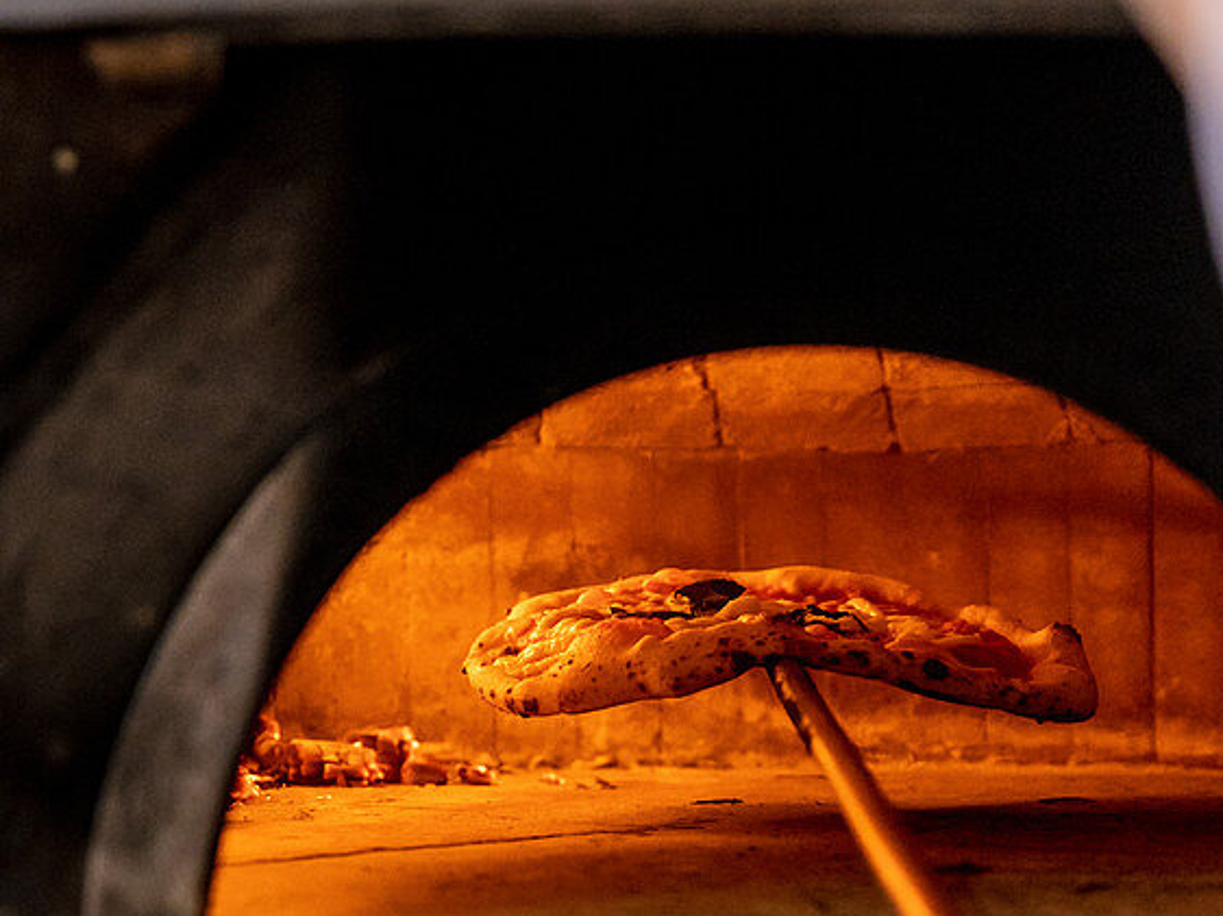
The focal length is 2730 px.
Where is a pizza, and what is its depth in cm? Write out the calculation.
Position in the image: (762, 632)
Opposite edges: (479, 636), (1084, 651)
Apparent size = sqrt((1084 - 479)^2 + (651 - 636)^2) = 605 px
True size ≈ 29.0 cm
Distance = focal length * true size / apparent size = 2730 * 29.0 / 605 = 130.9 cm
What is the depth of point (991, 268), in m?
0.893
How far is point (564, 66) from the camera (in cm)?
88.3
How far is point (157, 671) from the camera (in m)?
0.861
